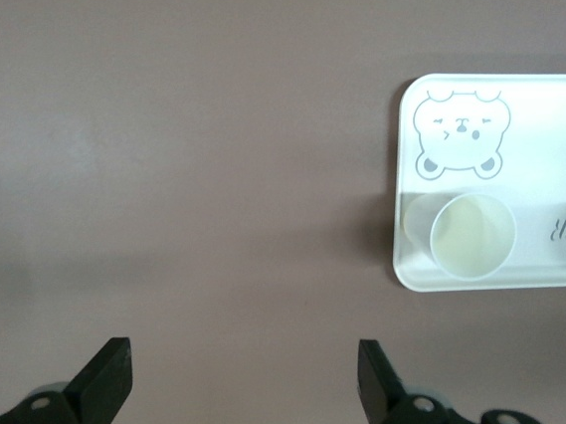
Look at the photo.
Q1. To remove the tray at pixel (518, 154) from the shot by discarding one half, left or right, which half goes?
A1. right

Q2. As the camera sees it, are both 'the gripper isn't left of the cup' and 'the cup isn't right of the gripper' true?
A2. no

